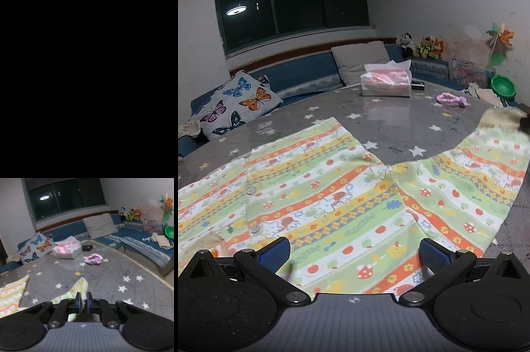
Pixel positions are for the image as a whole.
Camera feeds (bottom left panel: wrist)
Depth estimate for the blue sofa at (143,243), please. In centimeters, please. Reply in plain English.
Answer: The camera is separated from the blue sofa at (143,243) by 113.9 cm.
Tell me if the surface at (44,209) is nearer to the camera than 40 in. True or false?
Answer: false
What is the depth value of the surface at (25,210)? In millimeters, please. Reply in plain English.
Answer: Measured from the camera, the surface at (25,210) is 1436 mm away.
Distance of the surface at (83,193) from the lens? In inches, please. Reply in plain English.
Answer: Relative to the camera, the surface at (83,193) sits at a depth of 87.9 in.
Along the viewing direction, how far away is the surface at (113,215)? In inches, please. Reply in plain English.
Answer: From the lens, the surface at (113,215) is about 75.6 in away.
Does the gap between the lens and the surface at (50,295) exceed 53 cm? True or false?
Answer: false
